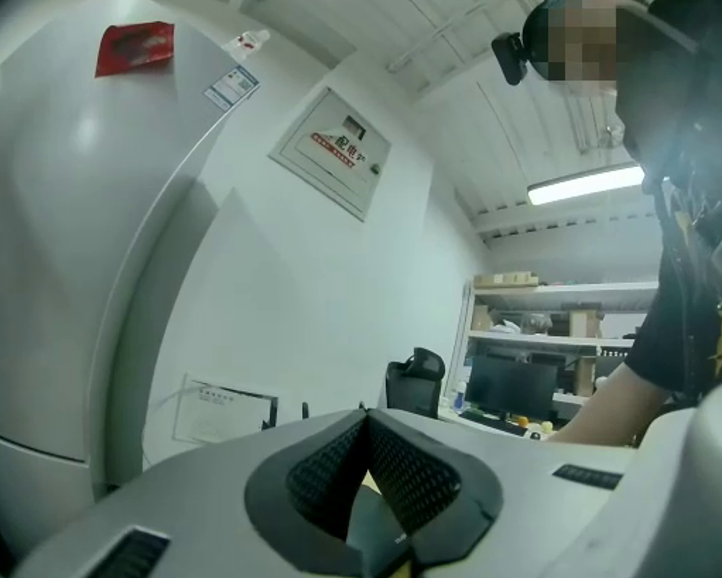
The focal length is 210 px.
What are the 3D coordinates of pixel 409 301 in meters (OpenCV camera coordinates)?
(0.329, 0.086, 1.433)

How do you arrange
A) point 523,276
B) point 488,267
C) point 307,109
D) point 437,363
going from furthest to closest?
point 488,267 → point 523,276 → point 437,363 → point 307,109

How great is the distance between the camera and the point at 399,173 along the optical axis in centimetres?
110.9

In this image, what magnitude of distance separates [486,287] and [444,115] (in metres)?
1.533

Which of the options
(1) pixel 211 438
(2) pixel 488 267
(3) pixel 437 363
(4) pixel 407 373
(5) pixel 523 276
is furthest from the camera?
(2) pixel 488 267

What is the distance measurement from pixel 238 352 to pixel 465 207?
97.01 inches

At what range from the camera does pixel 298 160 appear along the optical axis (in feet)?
2.452

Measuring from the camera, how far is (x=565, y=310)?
5.153 feet

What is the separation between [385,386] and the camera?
989mm

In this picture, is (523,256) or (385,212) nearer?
(385,212)

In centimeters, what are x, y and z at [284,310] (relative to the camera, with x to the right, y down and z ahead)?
(-26.2, 7.1, 70.7)

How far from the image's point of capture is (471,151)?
1606mm

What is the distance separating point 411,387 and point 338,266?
755mm

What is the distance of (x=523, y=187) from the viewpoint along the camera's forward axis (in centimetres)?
170.6

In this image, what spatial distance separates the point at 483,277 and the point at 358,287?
4.912 ft

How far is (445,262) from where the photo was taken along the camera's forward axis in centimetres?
178.8

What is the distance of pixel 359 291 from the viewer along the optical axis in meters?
0.908

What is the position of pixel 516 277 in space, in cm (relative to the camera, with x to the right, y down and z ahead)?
(133.6, -11.0, 158.8)

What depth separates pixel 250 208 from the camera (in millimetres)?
644

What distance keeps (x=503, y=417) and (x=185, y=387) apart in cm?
176.4

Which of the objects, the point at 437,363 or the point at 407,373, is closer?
the point at 407,373

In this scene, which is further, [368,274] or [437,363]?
[437,363]

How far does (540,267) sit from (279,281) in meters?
2.792
